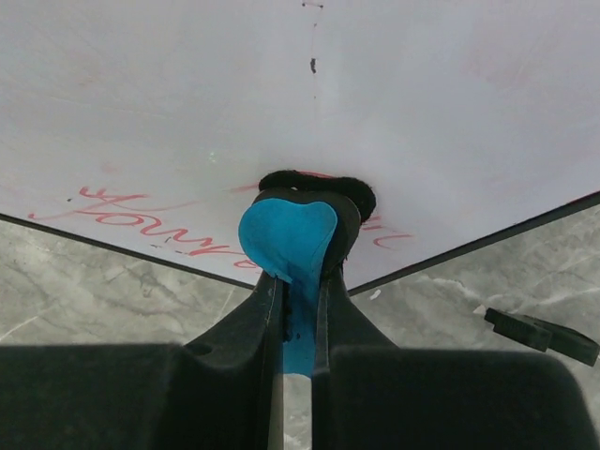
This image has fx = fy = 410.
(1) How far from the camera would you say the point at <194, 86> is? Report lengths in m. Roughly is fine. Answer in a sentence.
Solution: The point at <194, 86> has a depth from the camera of 0.11 m.
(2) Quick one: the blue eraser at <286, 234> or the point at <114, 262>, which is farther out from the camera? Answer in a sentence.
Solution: Of the point at <114, 262> and the blue eraser at <286, 234>, the camera is farther from the point at <114, 262>.
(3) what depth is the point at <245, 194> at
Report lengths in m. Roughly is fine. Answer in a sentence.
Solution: The photo places the point at <245, 194> at a depth of 0.15 m.
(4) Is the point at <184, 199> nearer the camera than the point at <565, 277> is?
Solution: yes
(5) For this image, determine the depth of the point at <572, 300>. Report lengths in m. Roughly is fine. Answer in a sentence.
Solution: The range from the camera to the point at <572, 300> is 0.27 m.
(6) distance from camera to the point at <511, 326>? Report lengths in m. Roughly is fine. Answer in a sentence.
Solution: The photo places the point at <511, 326> at a depth of 0.24 m.
